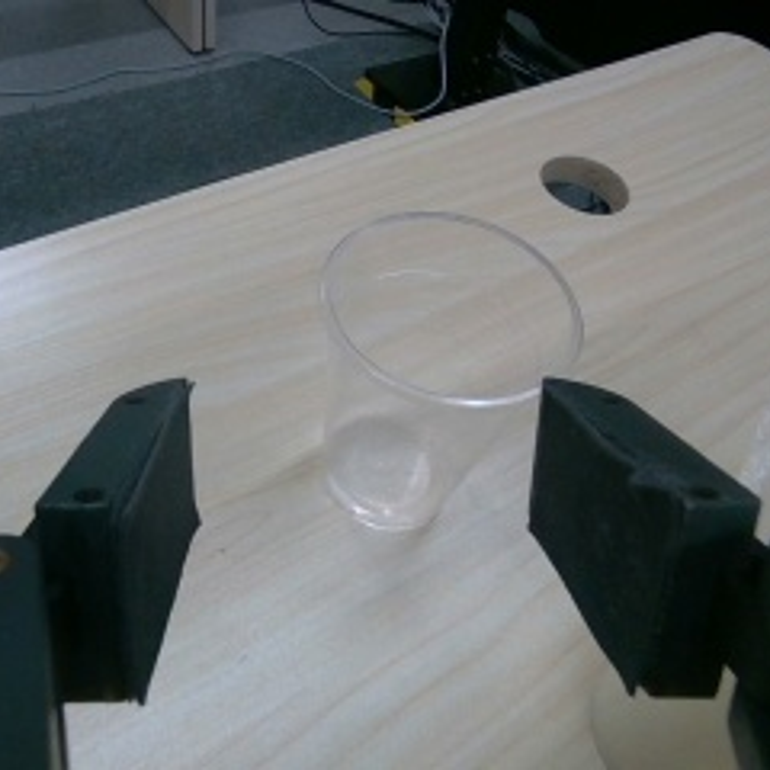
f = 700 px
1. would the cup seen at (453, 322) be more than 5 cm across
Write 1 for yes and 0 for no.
1
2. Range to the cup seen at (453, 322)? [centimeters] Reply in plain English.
Around 23.4 cm.
